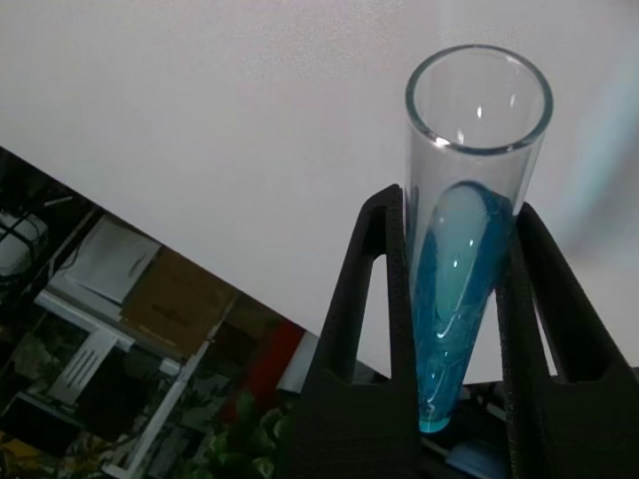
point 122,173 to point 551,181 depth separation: 0.18 m.
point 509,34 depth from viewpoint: 0.16 m.
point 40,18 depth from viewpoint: 0.27 m.
